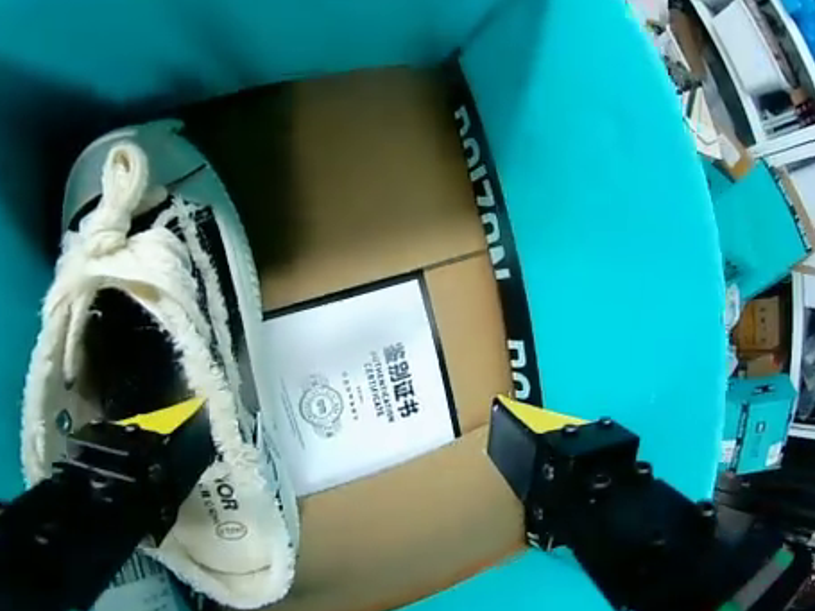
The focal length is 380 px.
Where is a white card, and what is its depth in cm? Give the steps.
Position in the image: (355, 382)
Opposite edges: (282, 404), (443, 361)
Apparent size = √((443 − 282)² + (404 − 361)²) = 167 px
True size ≈ 10.2 cm
Depth = focal length × true size / apparent size = 380 × 10.2 / 167 = 23.2 cm
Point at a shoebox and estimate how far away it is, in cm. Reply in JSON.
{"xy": [568, 203], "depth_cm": 16.7}
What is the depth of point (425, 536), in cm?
21.5
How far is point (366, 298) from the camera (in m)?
0.223
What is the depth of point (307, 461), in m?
0.208
